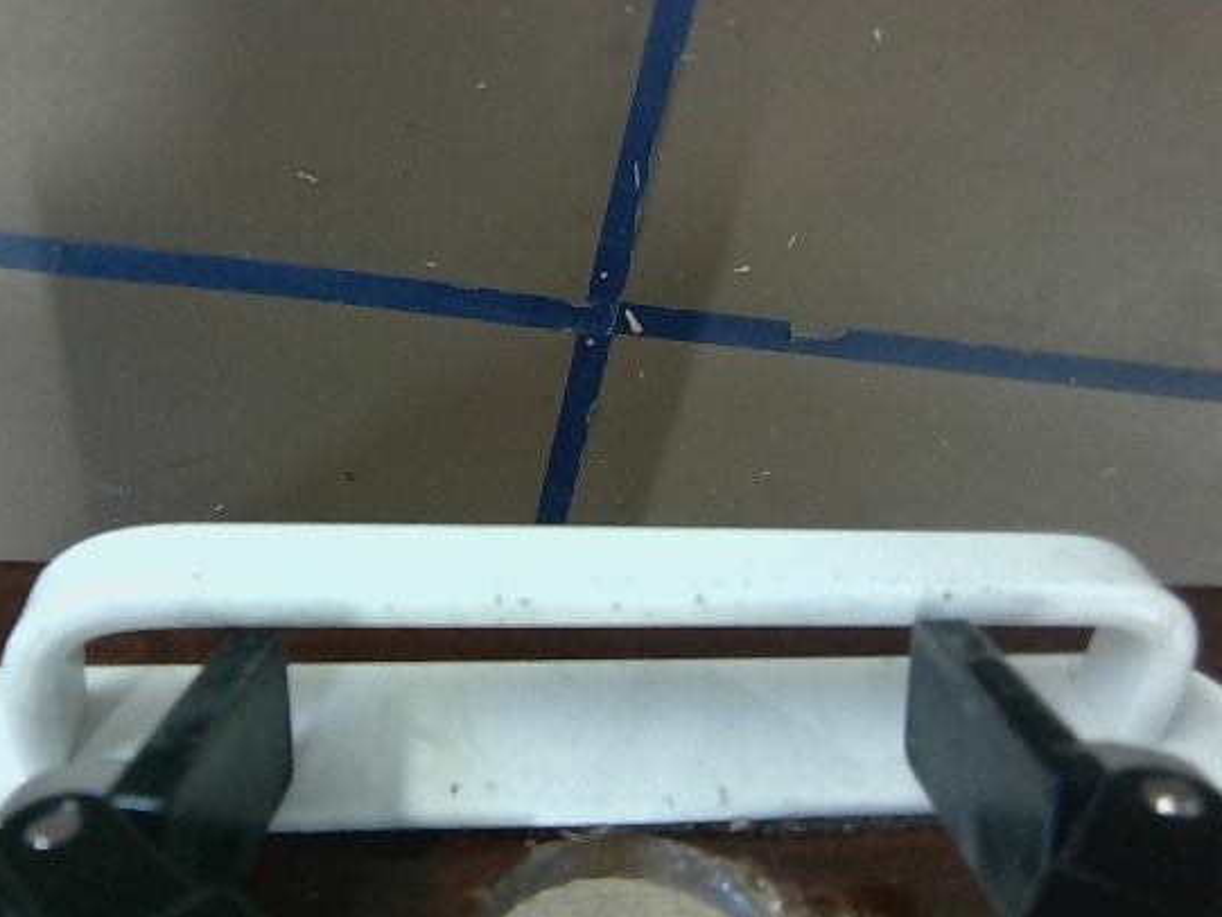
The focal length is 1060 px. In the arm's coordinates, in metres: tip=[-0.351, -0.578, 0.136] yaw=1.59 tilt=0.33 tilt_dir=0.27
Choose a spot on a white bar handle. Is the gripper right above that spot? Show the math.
White bar handle: at (592, 579)
Spot straight below the gripper: (525, 266)
Gap right in the picture ≈ -0.002 m
Gap up in the picture ≈ 0.018 m (measured parallel to the ground, though from here the point appears below the landing spot)
Picture right, in the arm's axes = (cos(yaw), sin(yaw)) = (cos(1.59), sin(1.59)) = (-0.019, 1.000)
Picture up, in the arm's axes = (-sin(yaw), cos(yaw)) = (-1.000, -0.019)
Move = gap right × picture right + gap up × picture up = -0.002 × (-0.019, 1.000) + 0.018 × (-1.000, -0.019) = (-0.018, -0.002) m
Goal = tip + move = (-0.351, -0.578) + (-0.018, -0.002) = (-0.369, -0.580) m
Length of the move = √((-0.018)² + (-0.002)²) = 0.018 m
Lined up (within 0.02 m)? 0.018 < 0.02, so yes
